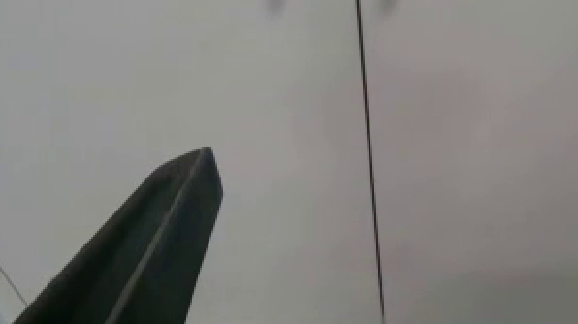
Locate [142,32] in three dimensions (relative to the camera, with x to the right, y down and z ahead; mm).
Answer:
(-104, -95, 492)

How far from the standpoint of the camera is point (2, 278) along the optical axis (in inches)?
28.02

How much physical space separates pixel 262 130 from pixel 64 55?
0.156 meters

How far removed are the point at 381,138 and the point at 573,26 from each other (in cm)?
17.7

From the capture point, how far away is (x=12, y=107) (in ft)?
1.830

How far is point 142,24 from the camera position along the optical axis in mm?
487

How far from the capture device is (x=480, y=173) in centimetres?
53.8

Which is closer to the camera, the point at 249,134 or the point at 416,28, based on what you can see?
the point at 416,28

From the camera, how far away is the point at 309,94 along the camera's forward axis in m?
0.506

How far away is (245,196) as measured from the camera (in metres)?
0.589

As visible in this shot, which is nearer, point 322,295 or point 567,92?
point 567,92

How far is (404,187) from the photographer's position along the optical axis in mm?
558

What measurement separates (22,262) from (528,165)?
0.515 m

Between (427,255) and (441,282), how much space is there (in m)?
0.048

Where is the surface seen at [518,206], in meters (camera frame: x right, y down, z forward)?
(0.213, 0.041, 0.558)

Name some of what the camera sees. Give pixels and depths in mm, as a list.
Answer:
- cabinet doors (569, 90): 470 mm

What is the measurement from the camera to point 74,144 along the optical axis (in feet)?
1.888

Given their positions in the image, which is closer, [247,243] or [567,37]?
[567,37]
